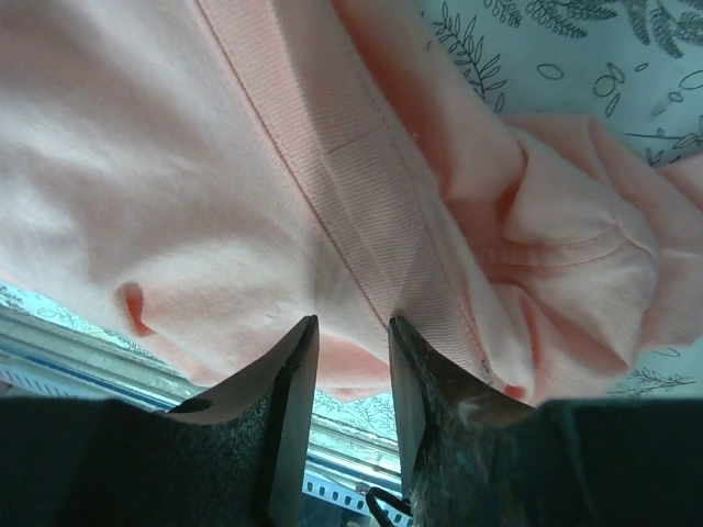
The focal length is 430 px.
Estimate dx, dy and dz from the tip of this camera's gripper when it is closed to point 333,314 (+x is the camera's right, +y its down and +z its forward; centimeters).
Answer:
(-0.7, -0.2, 0.7)

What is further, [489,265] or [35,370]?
[35,370]

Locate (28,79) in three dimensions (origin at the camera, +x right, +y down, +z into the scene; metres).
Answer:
(-0.101, -0.058, 0.131)

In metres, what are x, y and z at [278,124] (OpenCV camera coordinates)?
(-0.023, -0.042, 0.125)

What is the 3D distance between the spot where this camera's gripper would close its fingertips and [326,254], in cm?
2.6

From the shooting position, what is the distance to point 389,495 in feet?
1.045

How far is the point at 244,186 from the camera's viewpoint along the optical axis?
13.9 cm

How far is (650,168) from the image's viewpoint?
0.138m

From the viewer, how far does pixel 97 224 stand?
0.148m

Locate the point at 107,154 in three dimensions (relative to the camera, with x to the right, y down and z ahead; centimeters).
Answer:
(-8.1, -3.7, 13.9)

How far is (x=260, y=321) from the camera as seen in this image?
6.43 inches

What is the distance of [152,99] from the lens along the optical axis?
0.131 meters

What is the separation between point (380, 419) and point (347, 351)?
120 mm

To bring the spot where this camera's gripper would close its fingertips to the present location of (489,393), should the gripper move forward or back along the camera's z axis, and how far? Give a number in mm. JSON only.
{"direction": "back", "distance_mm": 67}

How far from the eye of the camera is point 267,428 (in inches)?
2.72

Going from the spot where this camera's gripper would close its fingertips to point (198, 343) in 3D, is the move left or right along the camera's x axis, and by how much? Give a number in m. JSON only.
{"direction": "left", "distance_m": 0.062}

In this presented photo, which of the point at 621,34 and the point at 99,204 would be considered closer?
the point at 621,34

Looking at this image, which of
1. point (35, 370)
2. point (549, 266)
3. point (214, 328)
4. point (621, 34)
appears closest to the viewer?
point (621, 34)

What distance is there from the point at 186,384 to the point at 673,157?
0.319m

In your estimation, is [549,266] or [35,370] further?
[35,370]

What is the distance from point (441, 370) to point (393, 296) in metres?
0.049

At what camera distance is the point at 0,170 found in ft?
0.473

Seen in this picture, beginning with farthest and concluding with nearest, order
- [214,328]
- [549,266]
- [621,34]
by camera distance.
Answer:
[214,328], [549,266], [621,34]

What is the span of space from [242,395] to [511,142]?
0.099 m

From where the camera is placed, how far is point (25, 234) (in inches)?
5.98

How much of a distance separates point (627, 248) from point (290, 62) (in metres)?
0.113
